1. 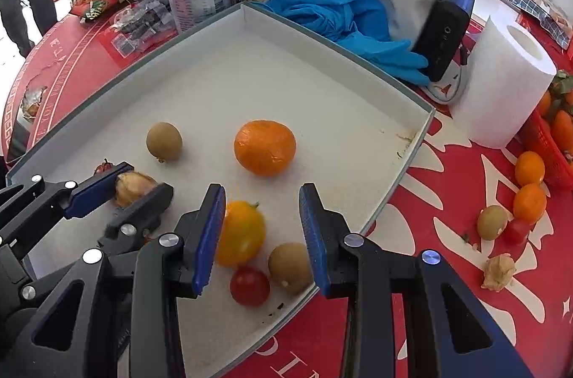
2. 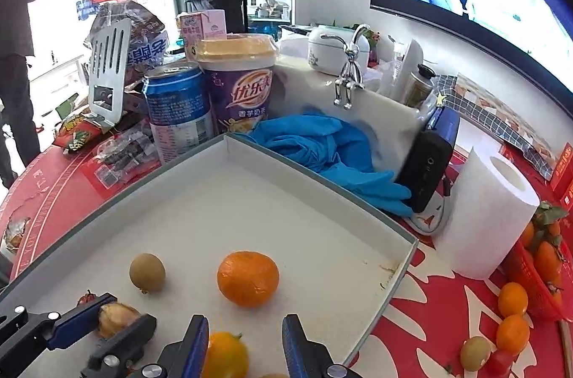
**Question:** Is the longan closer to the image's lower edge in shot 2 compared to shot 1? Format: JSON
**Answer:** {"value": "yes"}

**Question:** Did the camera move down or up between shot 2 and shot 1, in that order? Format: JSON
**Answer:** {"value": "down"}

